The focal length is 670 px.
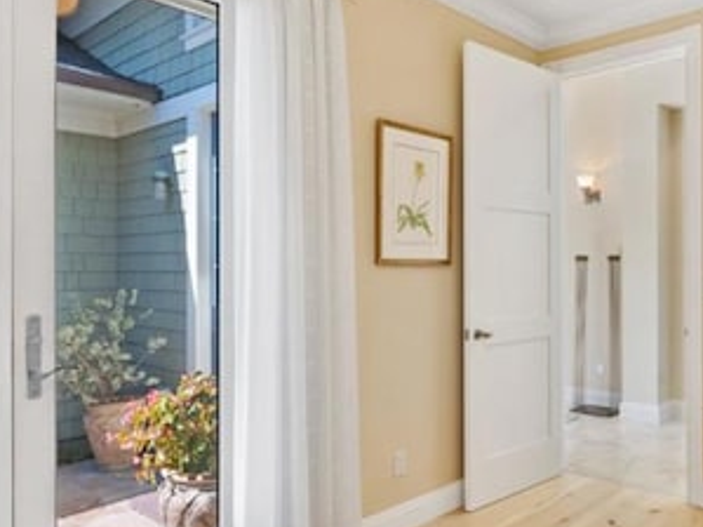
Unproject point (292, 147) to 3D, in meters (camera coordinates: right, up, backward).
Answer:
(-0.19, 0.43, -2.57)

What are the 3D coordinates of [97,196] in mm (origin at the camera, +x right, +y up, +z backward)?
(-785, 216, -2391)

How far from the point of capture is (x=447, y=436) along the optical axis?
3.36 m

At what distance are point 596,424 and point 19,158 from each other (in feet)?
13.9

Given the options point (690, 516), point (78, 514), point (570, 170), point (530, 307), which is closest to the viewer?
point (78, 514)

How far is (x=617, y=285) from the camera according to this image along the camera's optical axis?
540cm

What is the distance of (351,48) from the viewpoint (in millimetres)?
2971

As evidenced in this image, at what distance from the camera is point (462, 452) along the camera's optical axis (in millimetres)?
3410

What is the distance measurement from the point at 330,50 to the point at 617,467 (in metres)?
2.95

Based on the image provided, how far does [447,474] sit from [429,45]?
2.15 metres

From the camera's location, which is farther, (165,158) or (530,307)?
(530,307)

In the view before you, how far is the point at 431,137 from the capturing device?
3.26 metres

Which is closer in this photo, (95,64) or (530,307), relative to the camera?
(95,64)

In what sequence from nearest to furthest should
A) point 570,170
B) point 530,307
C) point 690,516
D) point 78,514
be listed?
point 78,514 → point 690,516 → point 530,307 → point 570,170

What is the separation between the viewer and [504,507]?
3.36 metres

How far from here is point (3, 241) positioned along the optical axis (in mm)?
2156

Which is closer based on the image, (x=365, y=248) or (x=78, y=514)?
(x=78, y=514)

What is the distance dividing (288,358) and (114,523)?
2.49 ft

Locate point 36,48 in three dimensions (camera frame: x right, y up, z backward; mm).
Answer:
(-889, 633, -2213)

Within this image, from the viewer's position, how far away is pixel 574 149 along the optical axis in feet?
18.9

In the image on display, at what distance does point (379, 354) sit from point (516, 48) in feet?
6.54

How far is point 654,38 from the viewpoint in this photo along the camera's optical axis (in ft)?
10.9

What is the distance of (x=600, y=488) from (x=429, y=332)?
4.53 feet
